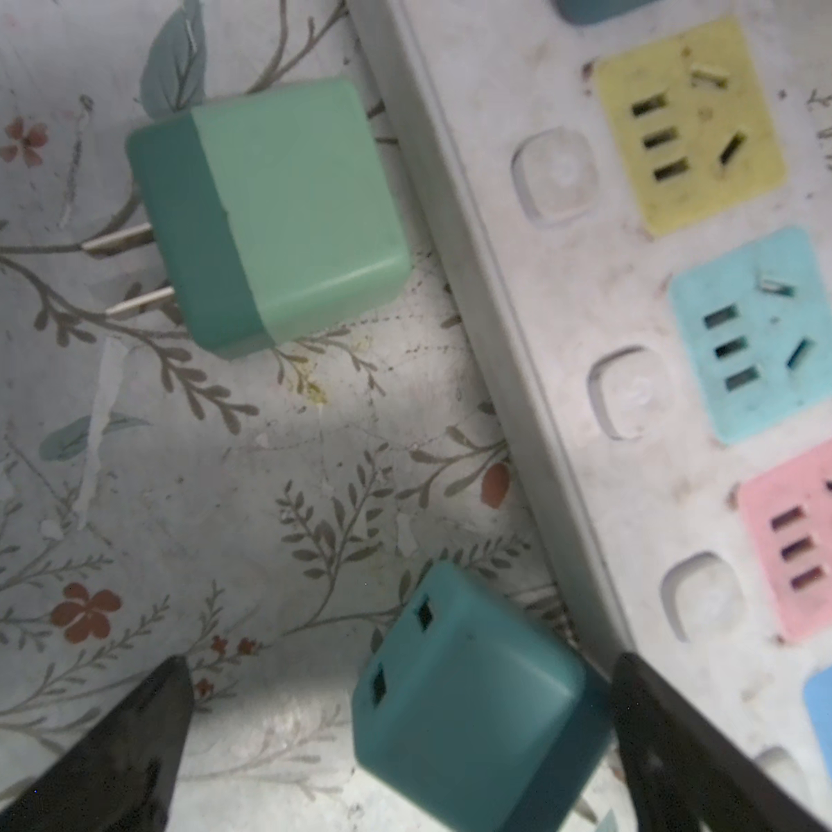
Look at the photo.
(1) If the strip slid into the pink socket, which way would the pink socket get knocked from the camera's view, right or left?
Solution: right
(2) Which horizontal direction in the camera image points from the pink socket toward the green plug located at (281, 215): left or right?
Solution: left
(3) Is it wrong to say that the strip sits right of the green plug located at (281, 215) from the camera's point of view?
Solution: no
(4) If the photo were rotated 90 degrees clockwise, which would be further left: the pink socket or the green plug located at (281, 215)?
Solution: the pink socket
